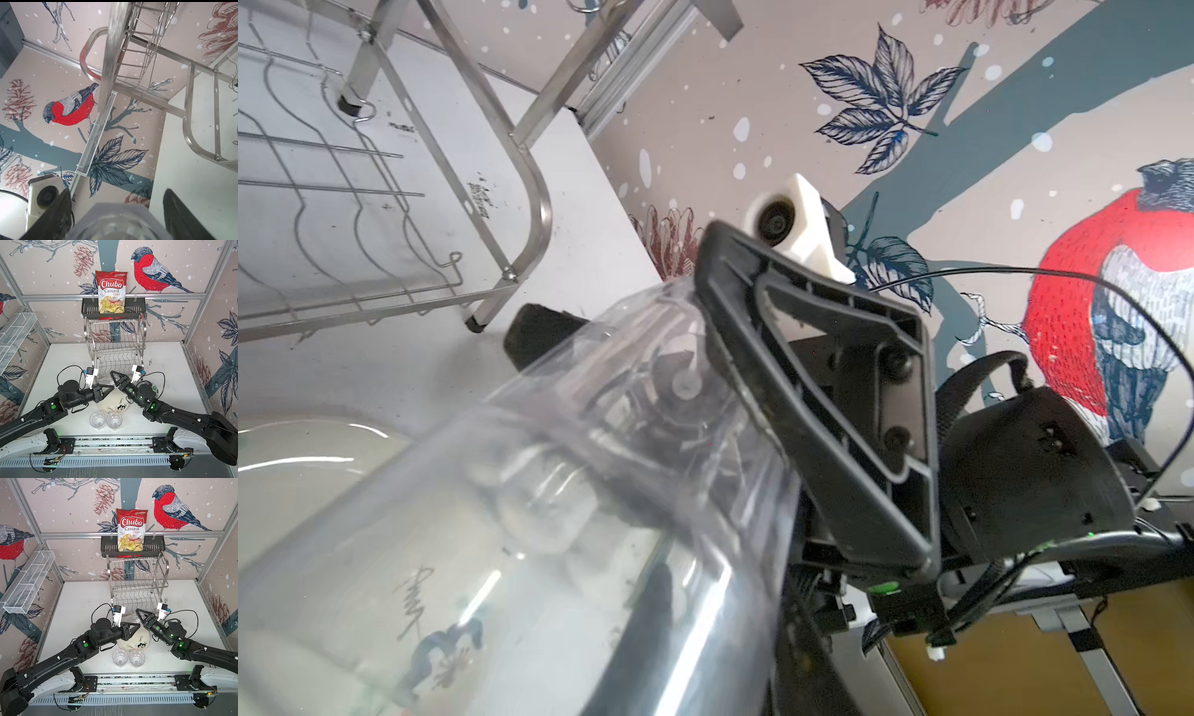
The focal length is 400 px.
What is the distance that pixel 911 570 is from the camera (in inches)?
3.75

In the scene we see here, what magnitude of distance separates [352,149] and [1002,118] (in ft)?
2.394

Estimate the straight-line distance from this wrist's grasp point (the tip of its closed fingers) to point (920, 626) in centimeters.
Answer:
17.3

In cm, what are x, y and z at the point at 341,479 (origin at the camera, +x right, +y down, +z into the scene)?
(-21.7, 6.6, 23.4)

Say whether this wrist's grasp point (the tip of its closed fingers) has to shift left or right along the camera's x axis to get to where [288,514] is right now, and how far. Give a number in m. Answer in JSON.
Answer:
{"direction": "left", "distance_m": 0.227}

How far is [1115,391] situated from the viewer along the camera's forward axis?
1.732ft

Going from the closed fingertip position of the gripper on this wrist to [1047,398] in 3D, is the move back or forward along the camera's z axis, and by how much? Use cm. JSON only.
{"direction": "forward", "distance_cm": 7.0}

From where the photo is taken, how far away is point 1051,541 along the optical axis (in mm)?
160

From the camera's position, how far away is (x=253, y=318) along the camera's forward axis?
0.261 metres

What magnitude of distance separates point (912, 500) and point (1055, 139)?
2.044 ft

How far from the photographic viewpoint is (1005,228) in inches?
21.26

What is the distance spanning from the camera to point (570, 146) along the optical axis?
66.9 cm

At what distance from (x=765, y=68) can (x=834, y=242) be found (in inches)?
23.51

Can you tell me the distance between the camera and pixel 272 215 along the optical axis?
11.53 inches

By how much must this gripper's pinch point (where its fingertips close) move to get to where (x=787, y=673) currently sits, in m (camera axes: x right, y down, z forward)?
(0.013, -0.001, -0.029)

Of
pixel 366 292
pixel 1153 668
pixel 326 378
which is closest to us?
pixel 326 378

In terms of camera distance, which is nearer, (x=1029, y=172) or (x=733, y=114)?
(x=1029, y=172)

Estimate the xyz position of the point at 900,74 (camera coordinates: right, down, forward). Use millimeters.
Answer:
(258, -371, 557)

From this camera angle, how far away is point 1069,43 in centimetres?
47.8

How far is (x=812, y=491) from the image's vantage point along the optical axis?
3.53 inches

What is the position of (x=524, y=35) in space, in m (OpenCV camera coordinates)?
(-0.290, -0.458, 0.600)

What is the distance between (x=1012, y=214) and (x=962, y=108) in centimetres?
14.8

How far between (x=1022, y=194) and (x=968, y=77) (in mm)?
163

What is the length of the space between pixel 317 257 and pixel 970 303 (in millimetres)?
722

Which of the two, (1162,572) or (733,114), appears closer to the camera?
(1162,572)

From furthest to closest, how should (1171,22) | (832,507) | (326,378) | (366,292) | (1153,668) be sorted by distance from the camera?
(1153,668)
(1171,22)
(366,292)
(326,378)
(832,507)

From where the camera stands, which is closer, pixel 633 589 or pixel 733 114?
pixel 633 589
